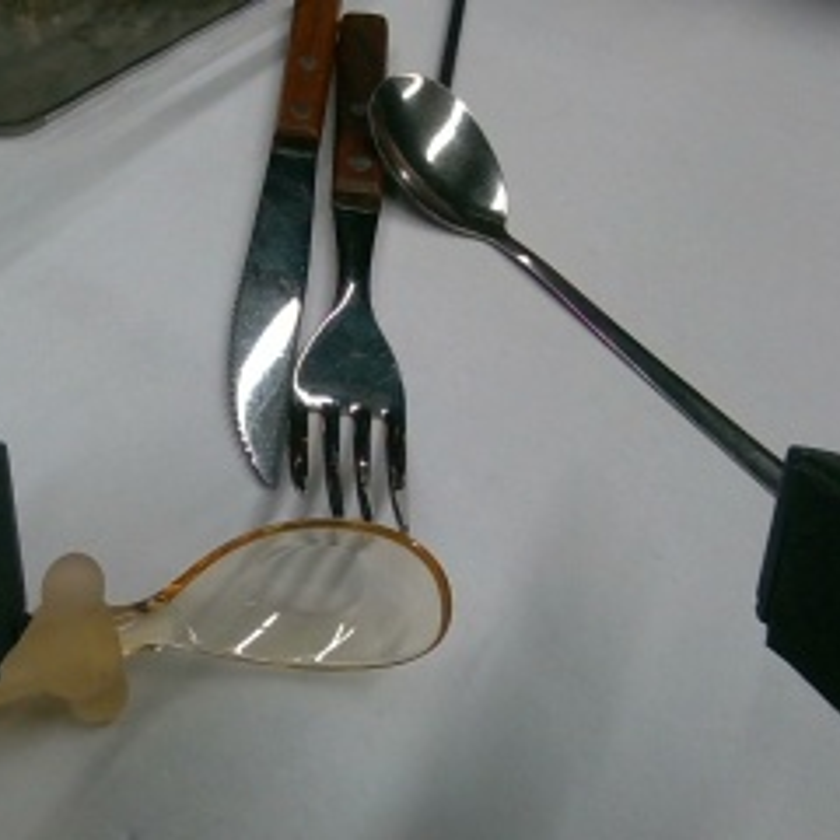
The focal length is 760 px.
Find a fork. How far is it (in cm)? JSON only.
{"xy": [344, 379], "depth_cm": 16.2}
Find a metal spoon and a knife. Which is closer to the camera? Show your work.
Metal spoon: pixel (439, 155), depth ≈ 19.9 cm
Knife: pixel (274, 281), depth ≈ 17.7 cm
Comparison: 17.7 < 19.9
Answer: knife
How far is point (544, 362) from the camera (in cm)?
17.5
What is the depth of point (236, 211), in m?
0.198
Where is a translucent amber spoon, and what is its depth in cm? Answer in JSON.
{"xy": [320, 596], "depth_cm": 13.1}
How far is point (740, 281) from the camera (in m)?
0.201
